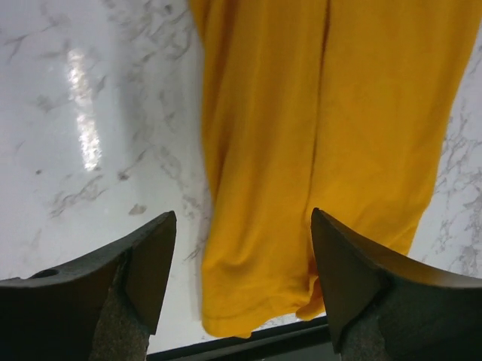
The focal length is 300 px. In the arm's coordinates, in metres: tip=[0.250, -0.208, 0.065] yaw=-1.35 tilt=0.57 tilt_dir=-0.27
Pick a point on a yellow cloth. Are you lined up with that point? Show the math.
Yellow cloth: at (328, 94)
Where the gripper would land: (224, 188)
Error right in the image ≈ 0.072 m
Error up in the image ≈ 0.053 m
Image right, in the arm's axes = (cos(yaw), sin(yaw)) = (cos(-1.35), sin(-1.35)) = (0.219, -0.976)
Image up, in the arm's axes = (-sin(yaw), cos(yaw)) = (0.976, 0.219)
Move = error right * image right + error up * image up = 0.072 * (0.219, -0.976) + 0.053 * (0.976, 0.219) = (0.067, -0.059) m
Goal = tip + move = (0.250, -0.208) + (0.067, -0.059) = (0.317, -0.267) m
Length of the move = sqrt(0.067^2 + (-0.059)^2) = 0.089 m
Lined up (within 0.02 m)? 0.089 >= 0.02, so no
